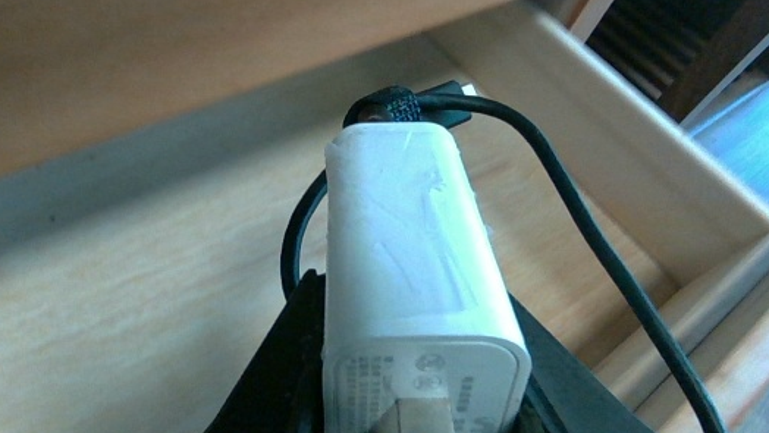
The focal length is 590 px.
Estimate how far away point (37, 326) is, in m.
0.261
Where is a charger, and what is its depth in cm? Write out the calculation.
Position in the image: (427, 361)
Endpoints: (327, 320), (517, 323)
Apparent span = √((517 - 327)² + (323 - 320)²) = 190 px
Physical span ≈ 2.2 cm
Distance = focal length · physical span / apparent span = 590 · 2.2 / 190 = 6.8 cm
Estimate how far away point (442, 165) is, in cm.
9.2
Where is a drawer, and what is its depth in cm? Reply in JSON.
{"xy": [65, 314], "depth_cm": 26.7}
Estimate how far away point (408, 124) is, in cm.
10.2
